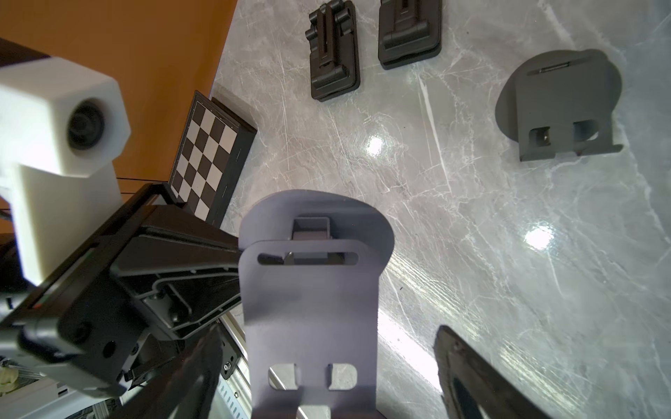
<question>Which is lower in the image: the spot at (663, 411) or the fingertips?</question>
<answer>the spot at (663, 411)</answer>
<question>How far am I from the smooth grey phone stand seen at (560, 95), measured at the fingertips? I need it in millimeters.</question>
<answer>267</answer>
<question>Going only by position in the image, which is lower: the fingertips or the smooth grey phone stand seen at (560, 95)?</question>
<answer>the fingertips</answer>
